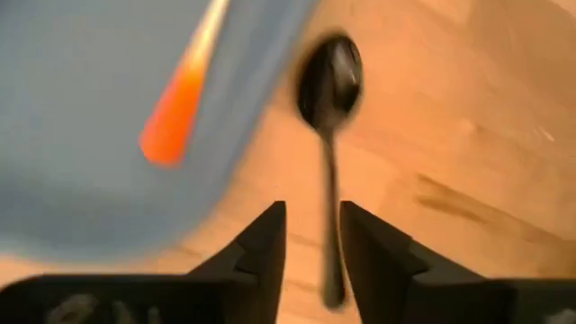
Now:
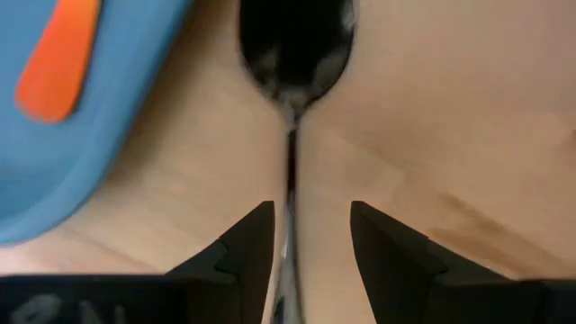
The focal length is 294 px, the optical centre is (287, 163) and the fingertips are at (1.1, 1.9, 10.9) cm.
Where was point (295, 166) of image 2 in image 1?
[334, 171]
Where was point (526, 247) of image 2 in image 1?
[467, 200]
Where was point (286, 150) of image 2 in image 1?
[326, 160]
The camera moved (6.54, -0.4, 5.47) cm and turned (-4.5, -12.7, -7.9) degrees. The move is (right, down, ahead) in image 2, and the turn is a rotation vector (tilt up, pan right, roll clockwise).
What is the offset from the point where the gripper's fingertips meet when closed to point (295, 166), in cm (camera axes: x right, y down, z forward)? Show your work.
Match in image 1: (334, 171)
Lens distortion: small
With the camera's turn undone = (334, 171) rotated by (4.5, 12.7, 7.9) degrees = (404, 159)
Disparity in x = 404 - 295 = 109 px
Pixels from centre = 404 - 287 = 117 px
Depth = (focal length * move right - pixels from centre * move ahead) / disparity = (294 * 6.54 - 117 * 5.47) / 109 = (1922.76 - 639.99) / 109 = 1282.77 / 109 = 11.8 cm
Right of the camera = (x - centre x) * depth / focal length = (295 - 287) * 11.8 / 294 = 0.3 cm
Down from the camera = (y - centre y) * depth / focal length = (166 - 163) * 11.8 / 294 = 0.1 cm
From the fingertips = (right, down, depth) - fingertips = (0.3, 0.1, 11.8) - (1.1, 1.9, 10.9) = (-0.8, -1.8, 0.9) cm
Between the fingers? maybe
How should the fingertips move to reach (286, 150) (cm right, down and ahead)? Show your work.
Match in image 1: (326, 160)
Lens distortion: small
With the camera's turn undone = (326, 160) rotated by (4.5, 12.7, 7.9) degrees = (397, 146)
Disparity in x = 397 - 286 = 111 px
Pixels from centre = 397 - 287 = 110 px
Depth = (focal length * move right - pixels from centre * move ahead) / disparity = (294 * 6.54 - 110 * 5.47) / 111 = (1922.76 - 601.7) / 111 = 1321.06 / 111 = 11.9 cm
Right of the camera = (x - centre x) * depth / focal length = (286 - 287) * 11.9 / 294 = 0.0 cm
Down from the camera = (y - centre y) * depth / focal length = (150 - 163) * 11.9 / 294 = -0.5 cm
From the fingertips = (right, down, depth) - fingertips = (0.0, -0.5, 11.9) - (1.1, 1.9, 10.9) = (-1.1, -2.4, 1.0) cm
Between the fingers? no
